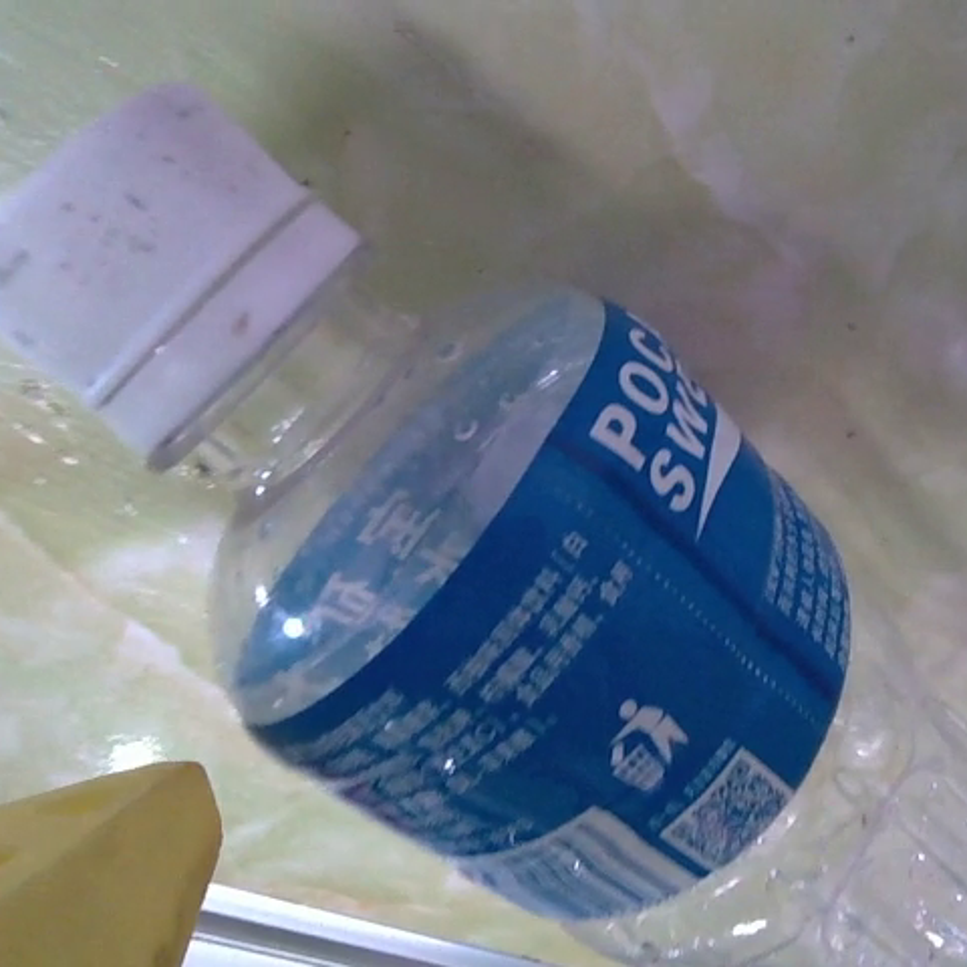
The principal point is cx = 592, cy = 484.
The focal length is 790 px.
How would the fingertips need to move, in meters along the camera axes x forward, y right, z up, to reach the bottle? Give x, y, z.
-0.027, -0.007, 0.026
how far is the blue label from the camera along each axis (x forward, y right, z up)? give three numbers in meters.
0.070, 0.001, -0.020
